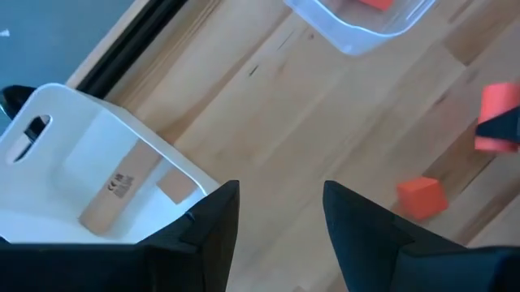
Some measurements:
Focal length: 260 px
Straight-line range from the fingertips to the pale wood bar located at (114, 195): 24.6cm.
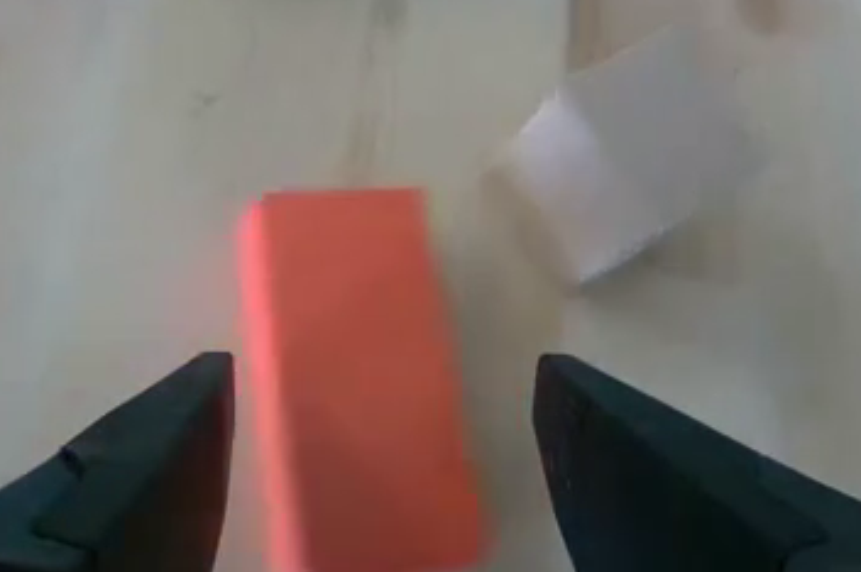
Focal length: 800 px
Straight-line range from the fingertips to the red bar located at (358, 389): 1.1cm.
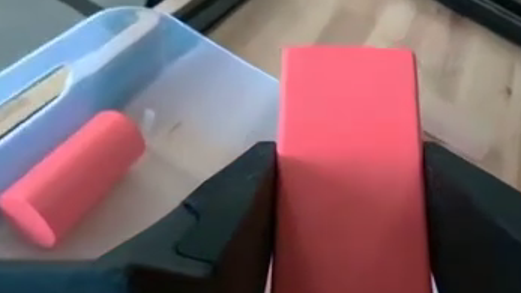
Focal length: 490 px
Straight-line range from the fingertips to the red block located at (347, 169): 1.4cm.
